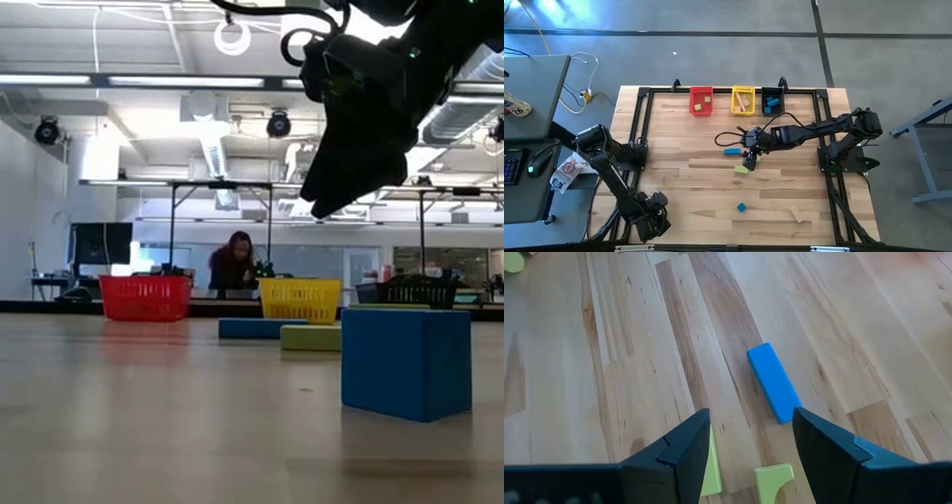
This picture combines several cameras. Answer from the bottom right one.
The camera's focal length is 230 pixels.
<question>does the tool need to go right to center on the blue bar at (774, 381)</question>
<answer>Yep</answer>
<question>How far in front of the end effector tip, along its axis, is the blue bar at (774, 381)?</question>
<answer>3.7 in</answer>
